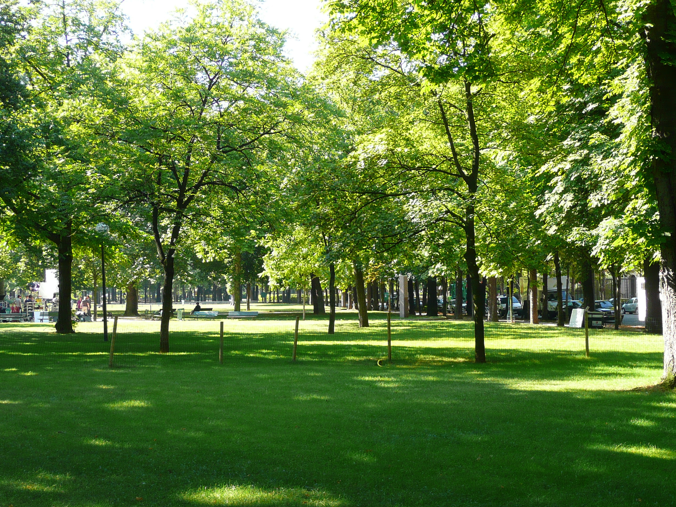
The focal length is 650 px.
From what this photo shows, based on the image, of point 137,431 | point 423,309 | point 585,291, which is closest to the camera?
point 137,431

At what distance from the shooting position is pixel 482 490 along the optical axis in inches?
234

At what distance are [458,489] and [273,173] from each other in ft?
53.5

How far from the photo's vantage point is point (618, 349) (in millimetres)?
20573

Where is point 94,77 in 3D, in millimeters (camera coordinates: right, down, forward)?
(-9008, -6504, 24194)

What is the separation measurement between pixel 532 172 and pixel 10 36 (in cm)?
1823

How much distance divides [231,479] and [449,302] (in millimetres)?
67368

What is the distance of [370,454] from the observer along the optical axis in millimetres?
7209

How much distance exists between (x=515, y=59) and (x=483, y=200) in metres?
3.57

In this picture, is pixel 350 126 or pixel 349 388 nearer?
pixel 349 388

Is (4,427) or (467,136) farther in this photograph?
(467,136)

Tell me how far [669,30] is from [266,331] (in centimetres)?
2408

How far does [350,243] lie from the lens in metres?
17.5

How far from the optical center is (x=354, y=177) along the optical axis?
18.0 meters

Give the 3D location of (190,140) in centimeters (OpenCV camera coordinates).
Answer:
(-439, -337, 1948)

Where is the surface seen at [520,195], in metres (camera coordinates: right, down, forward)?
(5.16, -1.63, 18.34)

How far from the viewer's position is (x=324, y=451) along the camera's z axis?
738 centimetres

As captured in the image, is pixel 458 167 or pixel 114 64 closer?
pixel 458 167

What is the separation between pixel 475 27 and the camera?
1248 cm

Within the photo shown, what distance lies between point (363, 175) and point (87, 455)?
12166 millimetres

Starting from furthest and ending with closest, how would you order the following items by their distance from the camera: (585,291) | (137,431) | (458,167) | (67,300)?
(585,291), (67,300), (458,167), (137,431)

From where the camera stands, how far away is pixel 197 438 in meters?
8.05

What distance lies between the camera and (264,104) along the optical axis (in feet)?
65.9
